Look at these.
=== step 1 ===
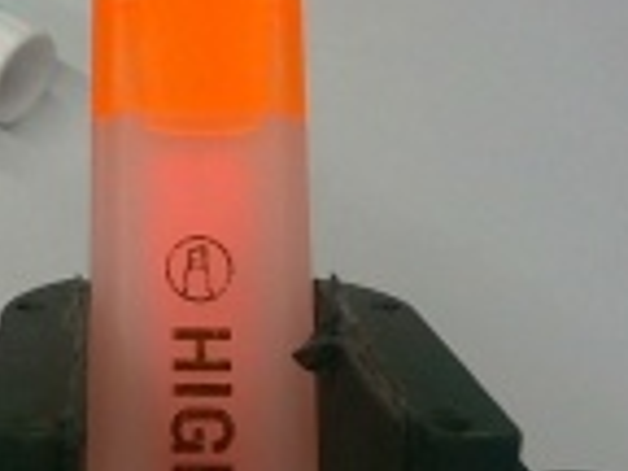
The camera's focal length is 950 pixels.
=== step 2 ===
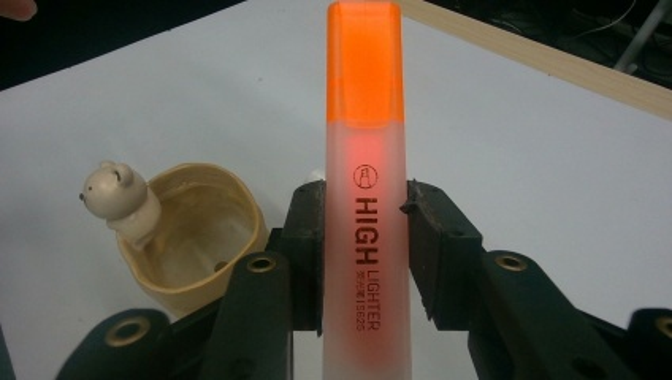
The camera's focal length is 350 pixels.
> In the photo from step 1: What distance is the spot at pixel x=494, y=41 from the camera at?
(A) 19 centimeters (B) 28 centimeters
B
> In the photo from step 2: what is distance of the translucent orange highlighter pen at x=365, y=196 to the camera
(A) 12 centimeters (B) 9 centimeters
B
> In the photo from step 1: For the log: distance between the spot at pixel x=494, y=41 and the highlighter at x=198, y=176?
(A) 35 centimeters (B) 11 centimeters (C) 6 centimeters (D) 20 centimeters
D
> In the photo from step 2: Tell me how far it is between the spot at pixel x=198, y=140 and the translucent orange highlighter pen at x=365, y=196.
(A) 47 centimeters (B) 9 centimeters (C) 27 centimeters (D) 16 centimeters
C
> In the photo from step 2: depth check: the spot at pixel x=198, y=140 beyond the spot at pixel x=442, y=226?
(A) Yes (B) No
A
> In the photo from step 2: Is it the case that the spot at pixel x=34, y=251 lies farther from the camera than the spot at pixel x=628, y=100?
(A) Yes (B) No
B
